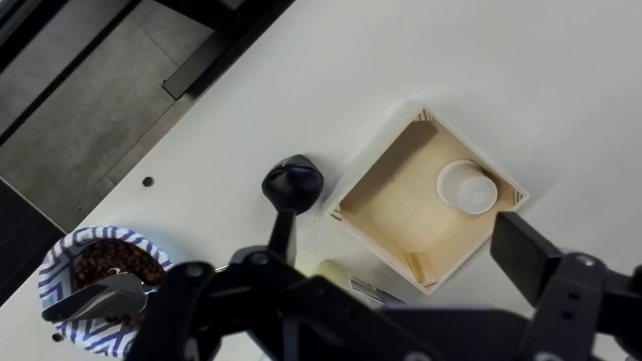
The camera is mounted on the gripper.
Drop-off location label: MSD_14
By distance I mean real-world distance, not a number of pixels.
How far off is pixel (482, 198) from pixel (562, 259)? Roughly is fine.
Approx. 24 cm.

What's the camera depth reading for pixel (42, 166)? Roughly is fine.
Approx. 136 cm.

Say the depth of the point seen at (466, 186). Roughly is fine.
Approx. 34 cm.

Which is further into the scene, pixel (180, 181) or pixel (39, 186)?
Pixel (39, 186).

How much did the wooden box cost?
I can't tell from the photo what the wooden box cost.

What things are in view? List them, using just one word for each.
Table, box, cylinder, bowl, utensil, gripper, floor

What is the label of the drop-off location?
The drop-off location's label is MSD_14.

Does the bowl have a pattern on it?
Yes, the bowl has a pattern on it.

